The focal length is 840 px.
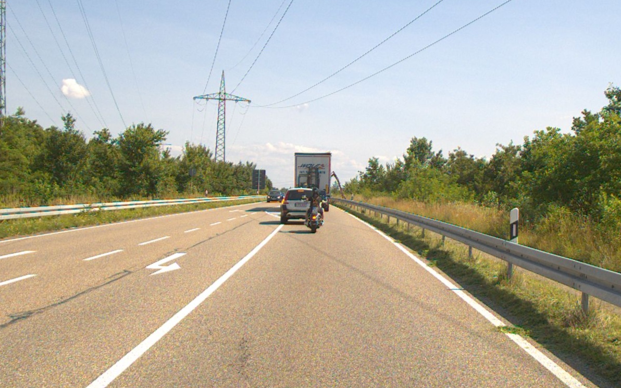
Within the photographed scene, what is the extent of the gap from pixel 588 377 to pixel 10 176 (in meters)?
40.7

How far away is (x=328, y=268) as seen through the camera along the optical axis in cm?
1625

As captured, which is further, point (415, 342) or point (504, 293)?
point (504, 293)

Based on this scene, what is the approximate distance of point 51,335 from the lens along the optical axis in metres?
8.76

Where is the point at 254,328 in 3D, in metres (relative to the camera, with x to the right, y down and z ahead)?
(-0.61, 1.41, 9.22)

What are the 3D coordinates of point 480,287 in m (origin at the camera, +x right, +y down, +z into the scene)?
(2.71, 1.42, 13.31)

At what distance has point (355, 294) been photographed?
1230cm

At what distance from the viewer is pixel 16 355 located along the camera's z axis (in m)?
7.74

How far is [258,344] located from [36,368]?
2154mm

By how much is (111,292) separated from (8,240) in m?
13.1

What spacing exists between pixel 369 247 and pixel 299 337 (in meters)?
13.6

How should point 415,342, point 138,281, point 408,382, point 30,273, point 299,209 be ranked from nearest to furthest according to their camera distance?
point 408,382 < point 415,342 < point 138,281 < point 30,273 < point 299,209

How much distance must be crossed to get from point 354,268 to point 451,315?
6.29 m

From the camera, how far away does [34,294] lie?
1192 centimetres

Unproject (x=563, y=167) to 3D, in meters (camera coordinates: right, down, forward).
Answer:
(8.96, -0.89, 29.51)

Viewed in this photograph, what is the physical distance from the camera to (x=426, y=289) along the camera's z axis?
13.1 metres

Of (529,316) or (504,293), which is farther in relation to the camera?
(504,293)

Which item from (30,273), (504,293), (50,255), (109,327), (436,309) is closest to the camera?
(109,327)

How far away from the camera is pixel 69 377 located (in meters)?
6.78

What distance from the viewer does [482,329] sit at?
9.36 meters

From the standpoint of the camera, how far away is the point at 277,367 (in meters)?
7.20

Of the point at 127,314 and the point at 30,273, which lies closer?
the point at 127,314

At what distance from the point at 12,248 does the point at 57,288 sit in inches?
344
